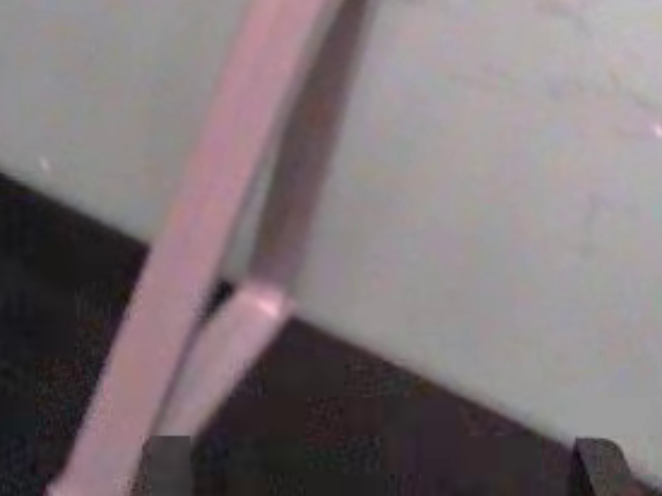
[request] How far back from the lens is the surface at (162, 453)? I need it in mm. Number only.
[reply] 159
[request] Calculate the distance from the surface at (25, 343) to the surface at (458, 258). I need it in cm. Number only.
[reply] 18.9
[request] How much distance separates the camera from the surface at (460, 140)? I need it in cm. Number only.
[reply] 41.1
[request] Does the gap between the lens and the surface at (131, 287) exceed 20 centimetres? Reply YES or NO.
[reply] YES
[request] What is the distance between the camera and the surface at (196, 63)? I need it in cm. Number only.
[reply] 44.0
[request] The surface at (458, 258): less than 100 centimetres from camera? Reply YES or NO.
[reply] YES
